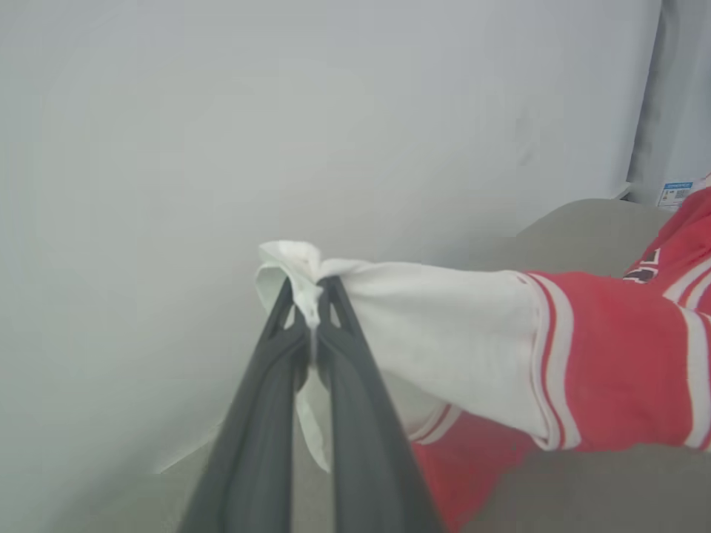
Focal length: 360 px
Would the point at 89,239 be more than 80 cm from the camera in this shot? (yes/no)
No.
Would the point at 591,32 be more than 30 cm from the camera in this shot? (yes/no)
Yes.
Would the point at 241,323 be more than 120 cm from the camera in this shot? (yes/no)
No.
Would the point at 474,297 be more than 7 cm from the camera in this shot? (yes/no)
Yes.
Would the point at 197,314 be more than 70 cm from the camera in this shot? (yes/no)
No.
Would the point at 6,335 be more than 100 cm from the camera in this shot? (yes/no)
No.
